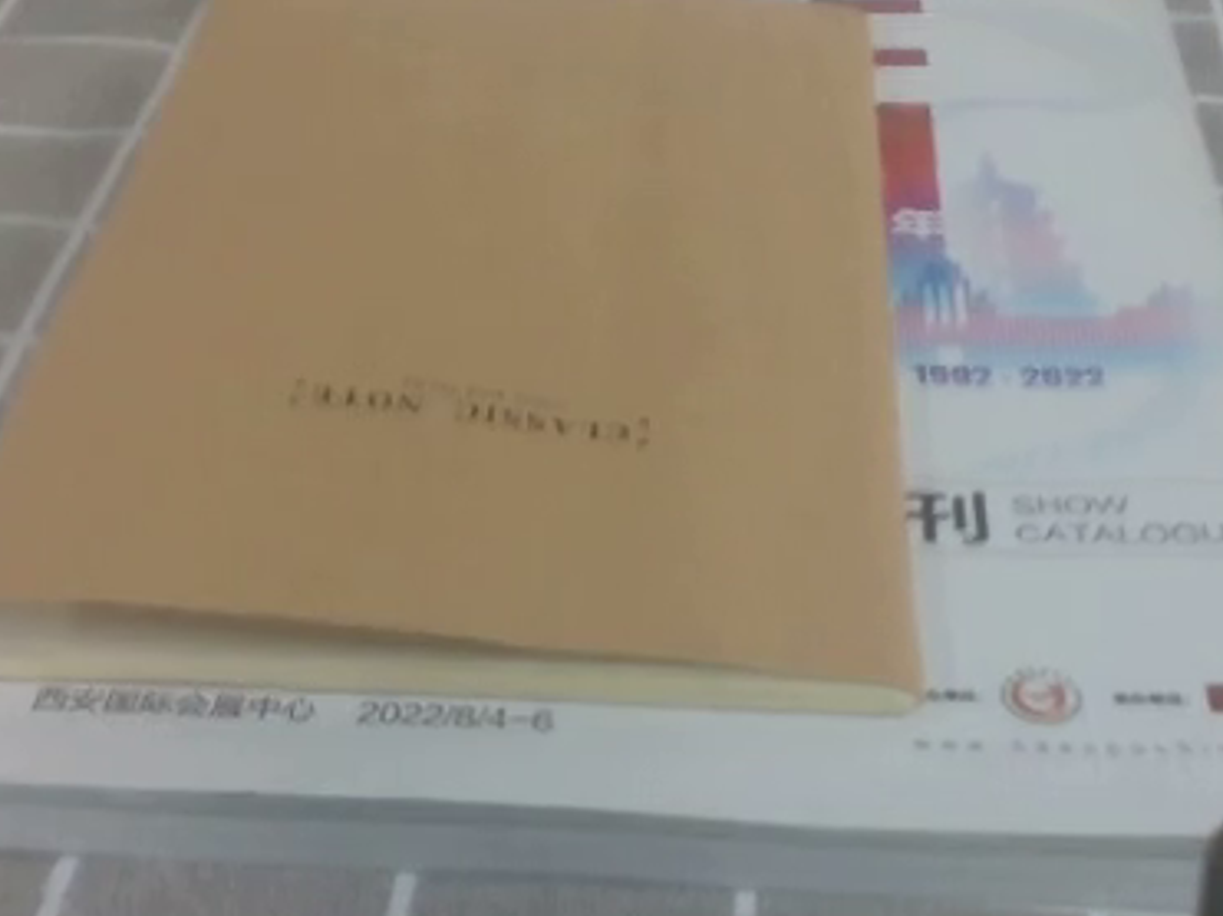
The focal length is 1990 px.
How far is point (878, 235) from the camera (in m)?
0.362
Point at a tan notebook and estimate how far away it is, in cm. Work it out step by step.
Location: (466, 360)
Edge pixels: (57, 319), (887, 352)
Apparent size = √((887 − 57)² + (352 − 319)²) = 831 px
Physical size ≈ 13.9 cm
Distance = focal length × physical size ÷ apparent size = 1990 × 13.9 ÷ 831 = 33.3 cm
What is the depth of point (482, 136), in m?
0.379
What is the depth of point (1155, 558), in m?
0.308
